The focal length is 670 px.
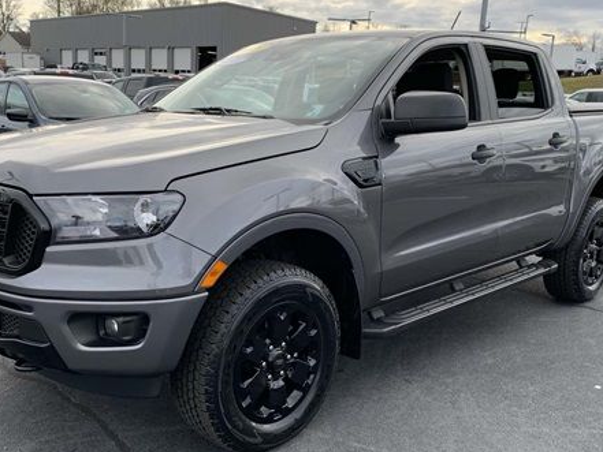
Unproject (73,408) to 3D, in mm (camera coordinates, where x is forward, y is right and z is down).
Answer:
(3251, -1127, 904)

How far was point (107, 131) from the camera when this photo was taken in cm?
311

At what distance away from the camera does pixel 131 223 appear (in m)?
2.41

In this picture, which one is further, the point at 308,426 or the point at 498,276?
the point at 498,276

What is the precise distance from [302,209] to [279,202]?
0.13 m

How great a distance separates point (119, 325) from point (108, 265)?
221 mm

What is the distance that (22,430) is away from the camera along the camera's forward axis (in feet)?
9.91

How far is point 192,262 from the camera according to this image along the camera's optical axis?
2.44m

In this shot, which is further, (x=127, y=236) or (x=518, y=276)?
(x=518, y=276)

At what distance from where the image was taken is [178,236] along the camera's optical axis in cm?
243

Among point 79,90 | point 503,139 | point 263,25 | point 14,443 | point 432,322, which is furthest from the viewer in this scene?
point 263,25

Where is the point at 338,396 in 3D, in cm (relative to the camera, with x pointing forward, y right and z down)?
(353, 19, 90)

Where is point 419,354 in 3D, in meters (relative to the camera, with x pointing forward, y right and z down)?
(4.17, 0.73, 0.80)

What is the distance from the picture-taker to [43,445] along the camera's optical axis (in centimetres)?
290

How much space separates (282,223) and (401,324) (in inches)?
38.8

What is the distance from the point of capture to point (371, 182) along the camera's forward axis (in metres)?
3.17

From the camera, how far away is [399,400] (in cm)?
352

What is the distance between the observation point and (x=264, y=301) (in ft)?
8.91

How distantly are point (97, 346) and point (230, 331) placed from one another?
1.64 ft

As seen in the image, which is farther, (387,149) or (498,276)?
(498,276)

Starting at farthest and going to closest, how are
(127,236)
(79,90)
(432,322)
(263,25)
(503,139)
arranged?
(263,25) > (79,90) > (432,322) > (503,139) > (127,236)

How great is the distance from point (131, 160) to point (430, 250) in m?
1.72

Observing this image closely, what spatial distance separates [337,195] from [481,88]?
159 centimetres
